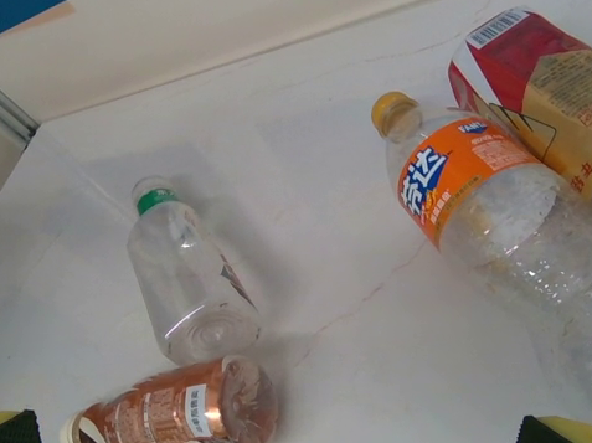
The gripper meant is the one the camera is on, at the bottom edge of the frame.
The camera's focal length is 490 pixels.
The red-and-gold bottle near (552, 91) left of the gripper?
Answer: no
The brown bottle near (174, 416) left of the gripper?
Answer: yes
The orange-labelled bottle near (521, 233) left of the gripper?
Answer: no
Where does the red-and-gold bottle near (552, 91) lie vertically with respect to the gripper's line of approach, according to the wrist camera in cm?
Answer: 3.9 up
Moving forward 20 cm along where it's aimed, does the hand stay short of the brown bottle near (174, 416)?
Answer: no
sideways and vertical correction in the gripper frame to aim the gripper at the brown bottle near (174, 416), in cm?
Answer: 5.5 left / 12.1 down
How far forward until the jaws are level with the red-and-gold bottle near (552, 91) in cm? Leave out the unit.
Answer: 20.3
